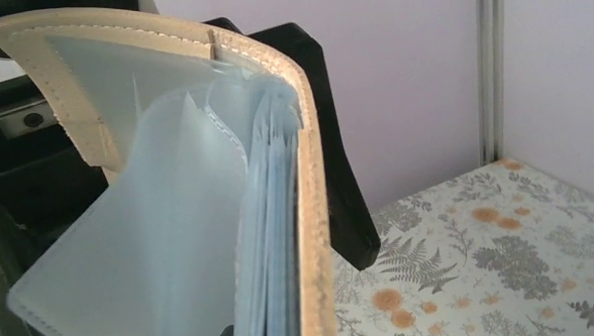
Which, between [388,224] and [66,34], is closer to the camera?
[66,34]

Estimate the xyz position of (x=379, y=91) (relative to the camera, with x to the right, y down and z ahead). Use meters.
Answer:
(0.139, -0.130, 0.756)

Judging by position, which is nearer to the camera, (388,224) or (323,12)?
(323,12)

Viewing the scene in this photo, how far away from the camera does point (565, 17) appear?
64.5cm

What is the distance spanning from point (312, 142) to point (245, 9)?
599 mm

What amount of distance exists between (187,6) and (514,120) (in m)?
0.598

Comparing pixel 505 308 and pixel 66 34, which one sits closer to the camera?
pixel 66 34

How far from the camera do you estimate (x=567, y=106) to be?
2.274ft

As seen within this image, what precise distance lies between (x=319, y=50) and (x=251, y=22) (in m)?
0.524

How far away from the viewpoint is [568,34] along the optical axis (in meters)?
0.649

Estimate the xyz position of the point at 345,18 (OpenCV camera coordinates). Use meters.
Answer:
(0.075, -0.230, 0.688)

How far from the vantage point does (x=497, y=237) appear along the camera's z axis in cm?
66.3

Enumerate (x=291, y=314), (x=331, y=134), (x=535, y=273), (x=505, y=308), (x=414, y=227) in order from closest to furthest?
(x=291, y=314), (x=331, y=134), (x=505, y=308), (x=535, y=273), (x=414, y=227)

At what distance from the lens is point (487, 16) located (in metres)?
0.751

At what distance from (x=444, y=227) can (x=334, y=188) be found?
625mm

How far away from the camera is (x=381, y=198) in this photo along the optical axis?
0.842m

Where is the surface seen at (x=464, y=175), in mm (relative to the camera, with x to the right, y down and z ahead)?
(313, 14, 832)

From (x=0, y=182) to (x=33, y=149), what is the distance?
0.016 meters

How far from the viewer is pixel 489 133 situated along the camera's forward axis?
0.853 meters

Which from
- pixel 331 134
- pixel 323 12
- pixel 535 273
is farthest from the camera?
pixel 323 12

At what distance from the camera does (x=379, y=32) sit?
715 millimetres

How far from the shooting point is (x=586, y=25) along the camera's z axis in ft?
2.032

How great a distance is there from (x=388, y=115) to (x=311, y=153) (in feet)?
2.373
